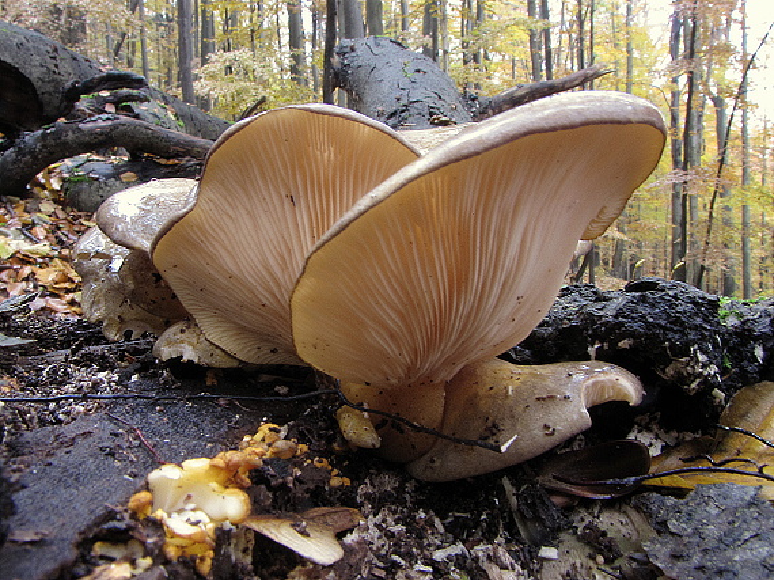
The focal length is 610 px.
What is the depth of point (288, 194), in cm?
17.0
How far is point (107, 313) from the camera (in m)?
0.24
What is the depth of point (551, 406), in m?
0.18
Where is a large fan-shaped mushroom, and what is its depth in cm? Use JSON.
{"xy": [467, 261], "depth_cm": 15.3}
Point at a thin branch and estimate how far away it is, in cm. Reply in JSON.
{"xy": [249, 397], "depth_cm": 19.1}
